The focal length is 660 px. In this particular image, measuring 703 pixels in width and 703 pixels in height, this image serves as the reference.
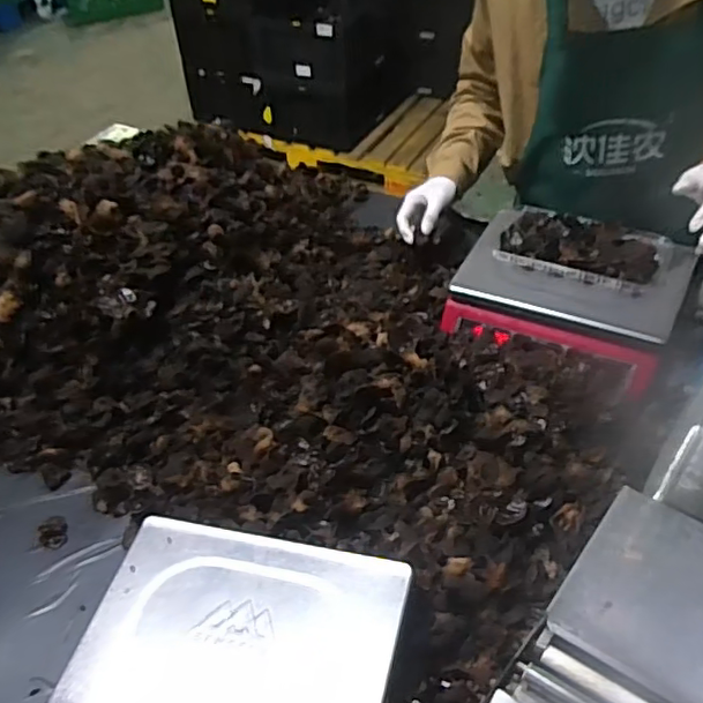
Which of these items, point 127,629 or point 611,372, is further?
point 611,372

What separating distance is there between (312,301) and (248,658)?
0.516 m

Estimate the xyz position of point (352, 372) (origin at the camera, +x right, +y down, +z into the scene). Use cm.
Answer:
(-0.1, 3.3, 80.6)

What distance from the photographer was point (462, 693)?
60.1cm

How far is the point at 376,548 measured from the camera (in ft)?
2.286

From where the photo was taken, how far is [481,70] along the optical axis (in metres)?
1.188

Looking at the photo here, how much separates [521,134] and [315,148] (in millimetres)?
1809

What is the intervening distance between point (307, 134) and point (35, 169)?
195.4 centimetres

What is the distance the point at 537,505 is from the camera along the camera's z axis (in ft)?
2.312

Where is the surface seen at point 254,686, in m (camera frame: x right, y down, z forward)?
(-0.088, 0.300, 0.538)

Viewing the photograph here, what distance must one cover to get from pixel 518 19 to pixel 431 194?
10.71 inches

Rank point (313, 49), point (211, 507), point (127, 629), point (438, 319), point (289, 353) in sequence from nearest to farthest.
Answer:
1. point (127, 629)
2. point (211, 507)
3. point (289, 353)
4. point (438, 319)
5. point (313, 49)

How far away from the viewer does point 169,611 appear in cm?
59.3

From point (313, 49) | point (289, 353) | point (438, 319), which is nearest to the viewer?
point (289, 353)

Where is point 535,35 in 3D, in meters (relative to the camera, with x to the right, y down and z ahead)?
(0.270, -0.452, 1.108)

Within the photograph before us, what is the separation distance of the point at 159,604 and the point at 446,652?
11.52 inches

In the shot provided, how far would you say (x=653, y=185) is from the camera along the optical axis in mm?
1099

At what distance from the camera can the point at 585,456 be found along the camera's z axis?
31.16 inches

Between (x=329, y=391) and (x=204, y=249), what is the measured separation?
0.879 ft

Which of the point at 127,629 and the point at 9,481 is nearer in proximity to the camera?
the point at 127,629

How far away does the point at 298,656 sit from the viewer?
0.560 m

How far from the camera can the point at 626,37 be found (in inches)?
40.62
